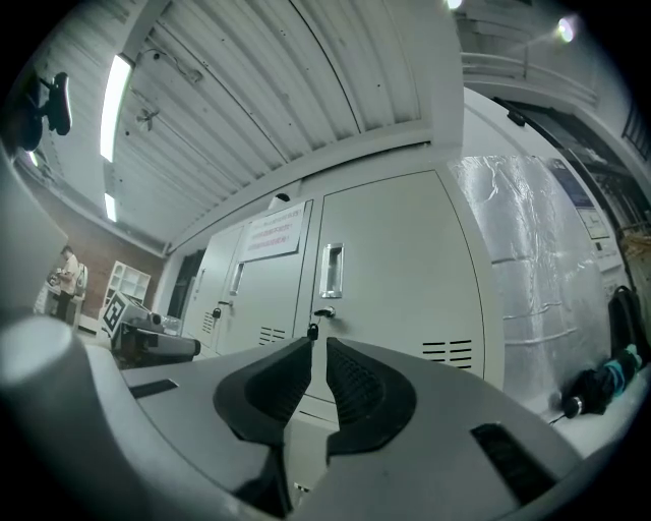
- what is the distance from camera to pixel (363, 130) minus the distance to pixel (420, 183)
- 29.3 in
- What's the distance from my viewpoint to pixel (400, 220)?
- 9.9 in
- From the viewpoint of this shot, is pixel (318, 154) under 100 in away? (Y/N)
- Y
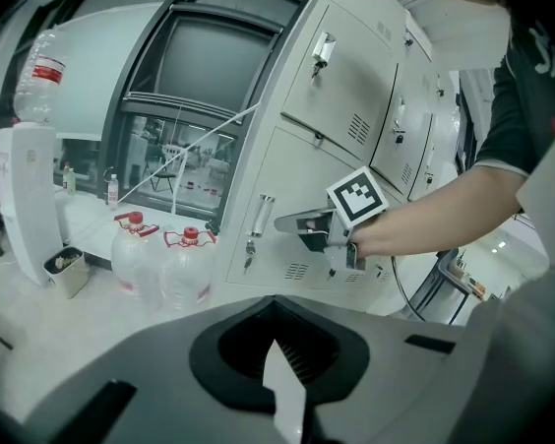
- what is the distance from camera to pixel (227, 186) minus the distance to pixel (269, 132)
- 30.0 in
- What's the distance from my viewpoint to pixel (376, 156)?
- 14.8 in
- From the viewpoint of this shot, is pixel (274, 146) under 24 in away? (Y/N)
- Y
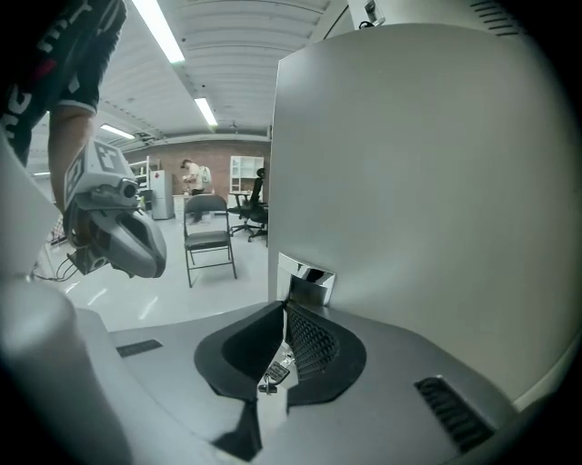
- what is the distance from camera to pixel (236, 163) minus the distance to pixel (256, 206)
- 55.5 in
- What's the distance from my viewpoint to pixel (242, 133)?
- 141.0 in
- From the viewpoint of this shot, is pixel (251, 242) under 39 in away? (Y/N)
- N
